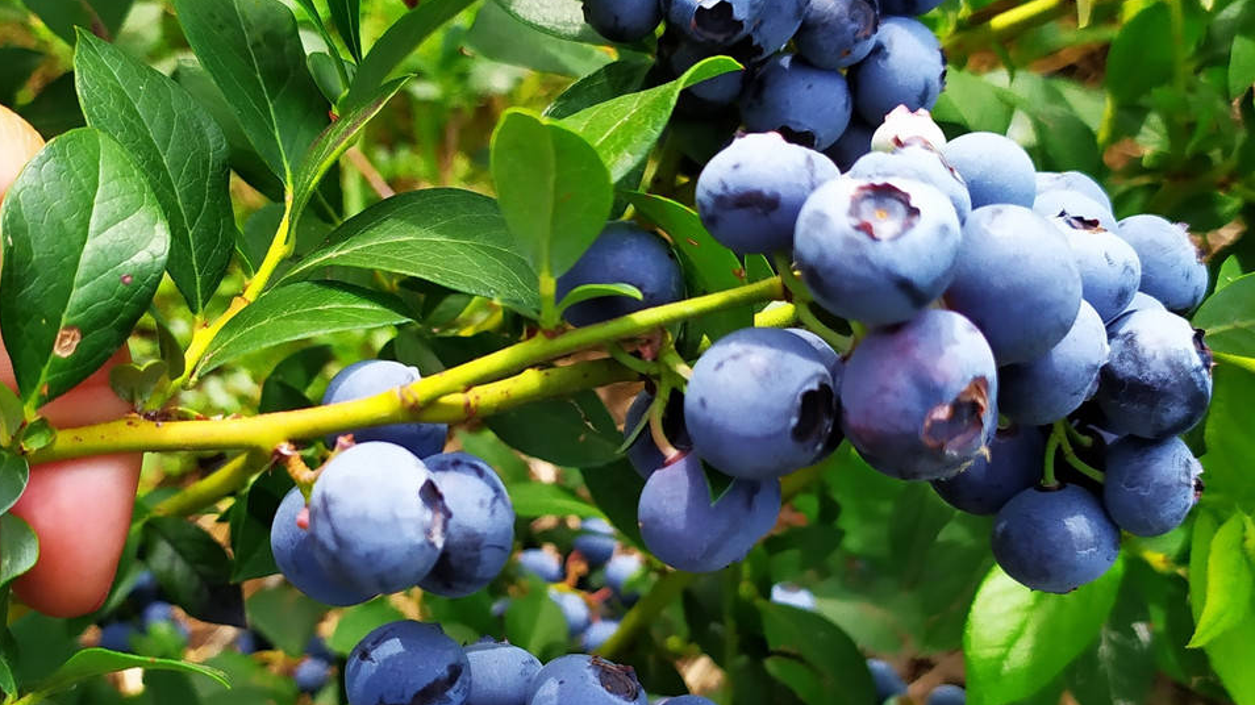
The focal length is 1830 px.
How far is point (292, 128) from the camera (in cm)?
21.5
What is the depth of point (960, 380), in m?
0.15
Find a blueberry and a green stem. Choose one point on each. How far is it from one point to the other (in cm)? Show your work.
Blueberry: at (876, 246), depth ≈ 15.1 cm
Green stem: at (408, 401), depth ≈ 18.0 cm
Offset across the image ≈ 4.3 cm
Depth offset = 18.0 - 15.1 = 2.9 cm
Distance = sqrt(offset across the image^2 + depth offset^2) = sqrt(4.3^2 + 2.9^2) = 5.2 cm
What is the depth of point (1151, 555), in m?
0.26
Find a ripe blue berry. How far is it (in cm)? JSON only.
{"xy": [921, 396], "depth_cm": 15.4}
